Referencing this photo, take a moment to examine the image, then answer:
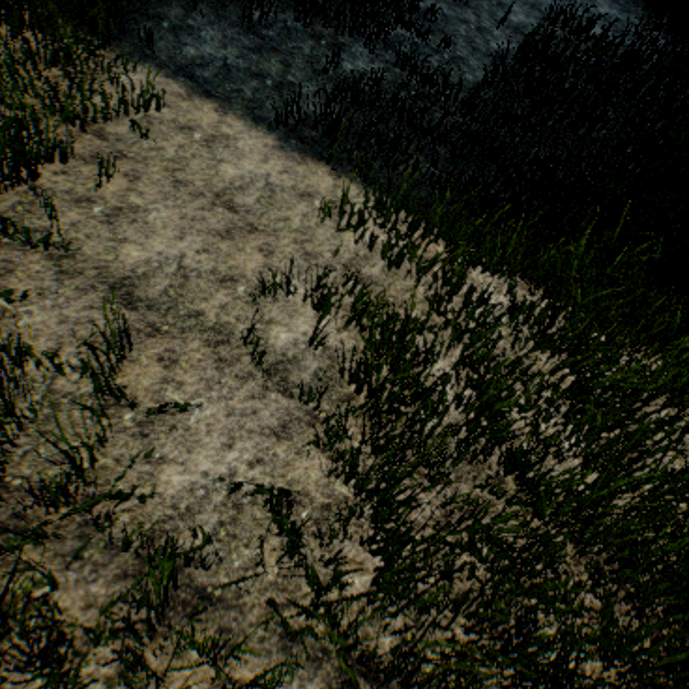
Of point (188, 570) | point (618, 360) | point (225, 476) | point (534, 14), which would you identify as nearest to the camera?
point (188, 570)

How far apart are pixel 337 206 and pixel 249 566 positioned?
98.8 inches

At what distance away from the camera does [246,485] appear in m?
3.16

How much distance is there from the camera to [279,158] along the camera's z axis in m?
4.52

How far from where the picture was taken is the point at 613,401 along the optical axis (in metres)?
3.68

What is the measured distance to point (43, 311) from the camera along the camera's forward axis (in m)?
3.40

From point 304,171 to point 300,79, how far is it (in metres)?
1.20

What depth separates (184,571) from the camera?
2900 mm

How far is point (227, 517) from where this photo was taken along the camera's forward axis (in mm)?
3063

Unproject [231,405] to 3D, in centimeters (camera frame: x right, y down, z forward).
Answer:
(-58, 30, 337)

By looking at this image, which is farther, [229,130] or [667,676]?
[229,130]

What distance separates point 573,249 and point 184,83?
326 cm

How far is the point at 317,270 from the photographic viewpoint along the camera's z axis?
12.0 feet

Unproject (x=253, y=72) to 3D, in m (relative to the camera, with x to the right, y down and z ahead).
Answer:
(-0.76, -2.33, 5.03)

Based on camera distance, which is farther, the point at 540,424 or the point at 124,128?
the point at 124,128

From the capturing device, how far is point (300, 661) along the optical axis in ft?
9.23

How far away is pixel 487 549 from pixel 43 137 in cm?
368

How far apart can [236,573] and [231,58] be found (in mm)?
4078

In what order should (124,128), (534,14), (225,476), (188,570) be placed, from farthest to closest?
(534,14) > (124,128) > (225,476) > (188,570)

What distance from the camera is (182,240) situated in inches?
153

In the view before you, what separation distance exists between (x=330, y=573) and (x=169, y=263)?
201 cm

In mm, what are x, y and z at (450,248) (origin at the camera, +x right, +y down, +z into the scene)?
(738, -672, 4019)
